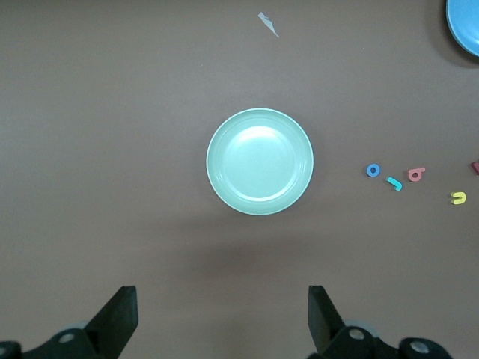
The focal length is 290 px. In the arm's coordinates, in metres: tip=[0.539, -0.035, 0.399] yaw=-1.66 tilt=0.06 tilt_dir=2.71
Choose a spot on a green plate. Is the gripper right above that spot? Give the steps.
Green plate: at (260, 161)
Where the gripper would land: (241, 184)
Error right in the image ≈ 0.037 m
Error up in the image ≈ 0.043 m
Image right, in the arm's axes = (cos(yaw), sin(yaw)) = (cos(-1.66), sin(-1.66)) = (-0.089, -0.996)
Image up, in the arm's axes = (-sin(yaw), cos(yaw)) = (0.996, -0.089)
Move = error right · image right + error up · image up = 0.037 · (-0.089, -0.996) + 0.043 · (0.996, -0.089) = (0.040, -0.041) m
Goal = tip + move = (0.539, -0.035) + (0.040, -0.041) = (0.579, -0.076) m
Length of the move = √(0.040² + (-0.041)²) = 0.057 m
Lined up (within 0.02 m)? 0.057 ≥ 0.02, so no
